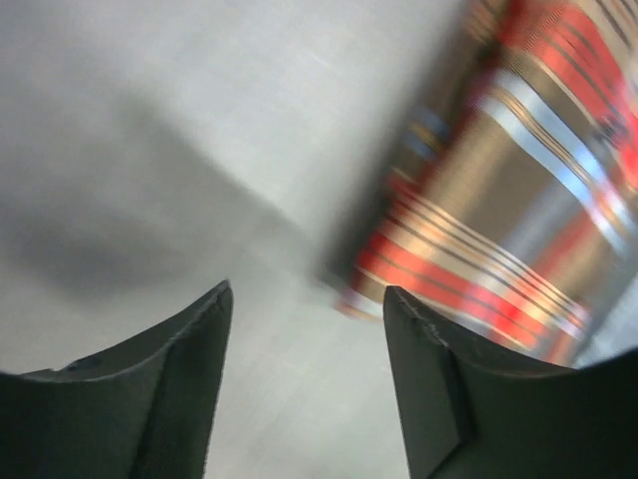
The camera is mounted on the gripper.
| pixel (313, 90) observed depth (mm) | 160 |
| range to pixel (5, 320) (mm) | 130 |
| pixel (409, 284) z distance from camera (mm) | 189 |
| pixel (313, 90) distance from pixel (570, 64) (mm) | 118 |
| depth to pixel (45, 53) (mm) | 112 |
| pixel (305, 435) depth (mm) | 240 |
